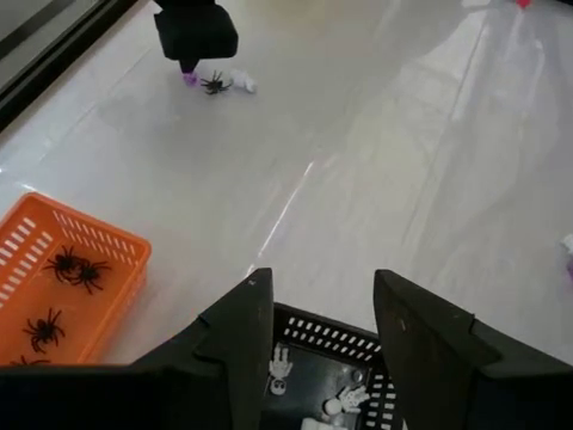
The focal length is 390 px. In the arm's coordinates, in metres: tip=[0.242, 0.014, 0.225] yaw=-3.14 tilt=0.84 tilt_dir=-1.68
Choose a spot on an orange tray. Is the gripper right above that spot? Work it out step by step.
Orange tray: at (4, 292)
Where the gripper would land: (269, 373)
Error right in the image ≈ -0.212 m
Error up in the image ≈ 0.056 m
Image right, in the arm's axes = (cos(yaw), sin(yaw)) = (cos(-3.14), sin(-3.14)) = (-1.000, -0.002)
Image up, in the arm's axes = (-sin(yaw), cos(yaw)) = (0.002, -1.000)
Move = error right × image right + error up × image up = -0.212 × (-1.000, -0.002) + 0.056 × (0.002, -1.000) = (0.212, -0.056) m
Target = tip + move = (0.242, 0.014) + (0.212, -0.056) = (0.454, -0.042) m
Length of the move = √(0.212² + (-0.056)²) = 0.219 m
Lined up (within 0.02 m)? 0.219 ≥ 0.02, so no
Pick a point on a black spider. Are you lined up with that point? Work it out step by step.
Black spider: at (43, 332)
Where the gripper would land: (269, 373)
Error right in the image ≈ -0.180 m
Error up in the image ≈ 0.028 m
Image right, in the arm's axes = (cos(yaw), sin(yaw)) = (cos(-3.14), sin(-3.14)) = (-1.000, -0.002)
Image up, in the arm's axes = (-sin(yaw), cos(yaw)) = (0.002, -1.000)
Move = error right × image right + error up × image up = -0.180 × (-1.000, -0.002) + 0.028 × (0.002, -1.000) = (0.180, -0.028) m
Target = tip + move = (0.242, 0.014) + (0.180, -0.028) = (0.422, -0.014) m
Length of the move = √(0.180² + (-0.028)²) = 0.182 m
Lined up (within 0.02 m)? 0.182 ≥ 0.02, so no
